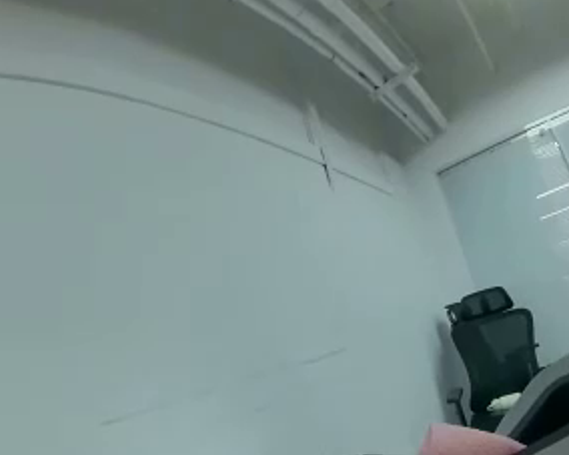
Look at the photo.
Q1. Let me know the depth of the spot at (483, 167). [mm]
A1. 2443 millimetres

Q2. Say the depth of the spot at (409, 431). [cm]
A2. 129.0 centimetres

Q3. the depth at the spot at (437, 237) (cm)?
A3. 264.0 centimetres

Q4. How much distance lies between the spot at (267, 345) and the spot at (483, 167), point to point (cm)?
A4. 252.5 centimetres

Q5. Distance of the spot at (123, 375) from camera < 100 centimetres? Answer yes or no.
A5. yes

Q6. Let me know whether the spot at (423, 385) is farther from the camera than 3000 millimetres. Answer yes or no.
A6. no

